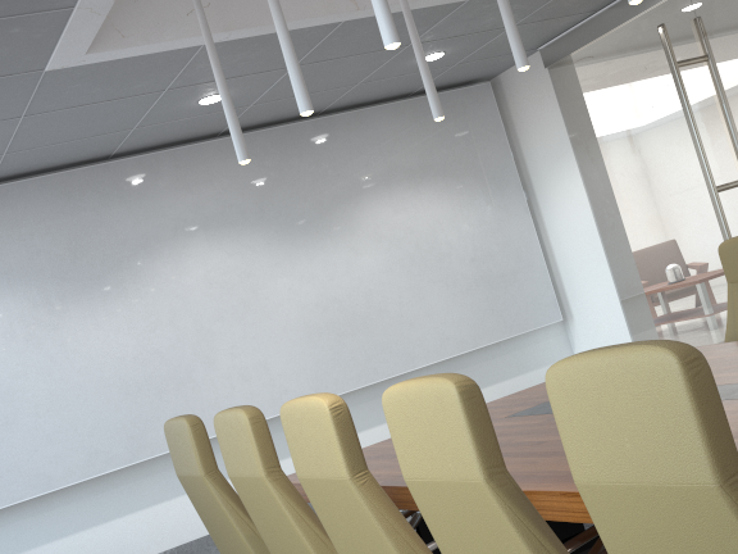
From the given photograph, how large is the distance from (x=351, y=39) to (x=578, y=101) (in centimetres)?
300

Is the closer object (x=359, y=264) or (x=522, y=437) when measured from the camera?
(x=522, y=437)

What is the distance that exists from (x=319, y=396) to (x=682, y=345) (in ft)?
5.45

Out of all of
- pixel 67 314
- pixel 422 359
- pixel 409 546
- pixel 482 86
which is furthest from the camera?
pixel 482 86

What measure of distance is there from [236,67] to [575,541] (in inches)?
203

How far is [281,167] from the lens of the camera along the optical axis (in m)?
10.2

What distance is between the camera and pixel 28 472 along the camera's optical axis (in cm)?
893

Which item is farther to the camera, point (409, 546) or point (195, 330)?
point (195, 330)

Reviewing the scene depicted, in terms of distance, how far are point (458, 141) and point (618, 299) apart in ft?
7.06

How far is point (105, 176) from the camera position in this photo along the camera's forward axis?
9.54 meters

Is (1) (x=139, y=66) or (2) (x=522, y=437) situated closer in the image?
(2) (x=522, y=437)

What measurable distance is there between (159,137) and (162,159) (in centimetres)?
29

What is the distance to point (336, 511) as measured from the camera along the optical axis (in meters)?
3.62

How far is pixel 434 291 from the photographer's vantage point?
1065 centimetres

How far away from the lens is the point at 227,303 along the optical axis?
32.2 ft

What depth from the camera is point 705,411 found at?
195 centimetres

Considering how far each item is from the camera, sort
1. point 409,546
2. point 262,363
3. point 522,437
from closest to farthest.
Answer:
point 409,546, point 522,437, point 262,363

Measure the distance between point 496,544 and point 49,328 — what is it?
701cm

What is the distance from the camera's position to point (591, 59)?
32.8ft

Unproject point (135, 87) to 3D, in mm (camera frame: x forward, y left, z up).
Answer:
(7663, 1574, 1273)

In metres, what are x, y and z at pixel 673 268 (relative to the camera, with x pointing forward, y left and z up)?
(9.75, -2.62, 0.07)

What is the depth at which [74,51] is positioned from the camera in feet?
21.1

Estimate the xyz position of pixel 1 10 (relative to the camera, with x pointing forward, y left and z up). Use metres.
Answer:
(5.49, 1.77, 1.28)
